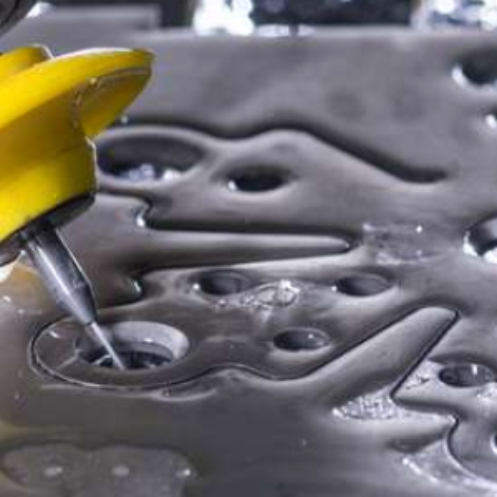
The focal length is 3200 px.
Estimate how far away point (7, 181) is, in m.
0.604
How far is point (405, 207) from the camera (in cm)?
68.5
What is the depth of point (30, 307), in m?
0.652
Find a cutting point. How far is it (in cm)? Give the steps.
Position in the image: (67, 282)
Edges: (30, 226), (121, 368)
Size in pixels = sqrt((121 - 30)**2 + (368 - 226)**2) = 169 px
True size ~ 3.3 cm
Depth = focal length * true size / size in pixels = 3200 * 3.3 / 169 = 62.5 cm
